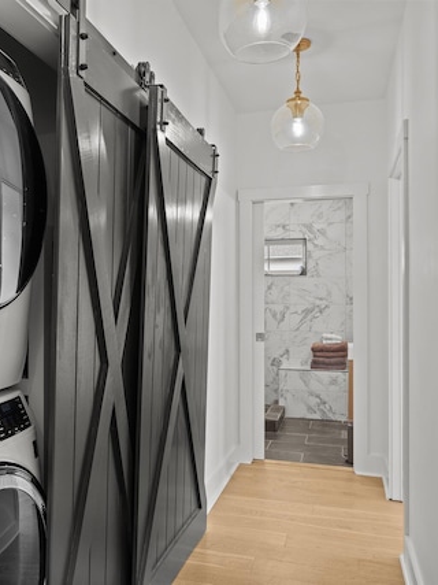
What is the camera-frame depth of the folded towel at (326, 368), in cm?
606.2
